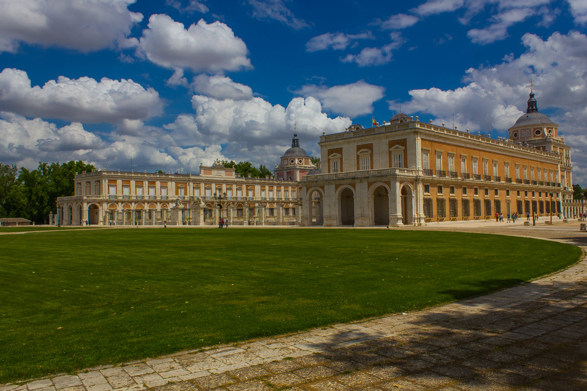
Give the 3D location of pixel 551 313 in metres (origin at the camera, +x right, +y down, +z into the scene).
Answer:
(4.42, 2.01, 7.53)

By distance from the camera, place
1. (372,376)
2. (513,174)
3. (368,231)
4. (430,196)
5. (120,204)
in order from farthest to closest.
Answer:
1. (120,204)
2. (513,174)
3. (430,196)
4. (368,231)
5. (372,376)

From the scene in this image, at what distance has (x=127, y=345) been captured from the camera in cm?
602

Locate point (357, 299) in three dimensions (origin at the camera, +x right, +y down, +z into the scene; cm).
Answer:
(124, 202, 848)

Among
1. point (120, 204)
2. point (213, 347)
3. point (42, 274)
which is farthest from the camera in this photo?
point (120, 204)

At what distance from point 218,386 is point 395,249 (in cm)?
1365

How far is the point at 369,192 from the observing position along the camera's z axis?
4259 cm

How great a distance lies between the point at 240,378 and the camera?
4.91 metres

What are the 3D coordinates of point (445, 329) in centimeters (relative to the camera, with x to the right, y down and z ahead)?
(229, 202, 664)

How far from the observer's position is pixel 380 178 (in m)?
41.7

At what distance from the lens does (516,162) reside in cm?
6197

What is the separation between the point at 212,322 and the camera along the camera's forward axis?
23.1ft

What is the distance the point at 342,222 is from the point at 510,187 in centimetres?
2684

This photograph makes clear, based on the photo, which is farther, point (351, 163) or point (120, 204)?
point (120, 204)

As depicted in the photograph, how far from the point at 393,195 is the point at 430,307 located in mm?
33994

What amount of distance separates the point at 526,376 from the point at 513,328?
1.97 m

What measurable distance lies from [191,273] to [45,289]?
3490 millimetres

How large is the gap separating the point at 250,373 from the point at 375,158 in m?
44.1

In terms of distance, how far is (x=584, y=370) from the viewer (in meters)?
4.94

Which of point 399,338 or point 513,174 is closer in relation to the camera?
point 399,338

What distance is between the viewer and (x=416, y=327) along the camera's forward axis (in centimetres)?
677

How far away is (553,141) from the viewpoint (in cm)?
7694

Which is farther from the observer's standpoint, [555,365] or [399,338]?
[399,338]
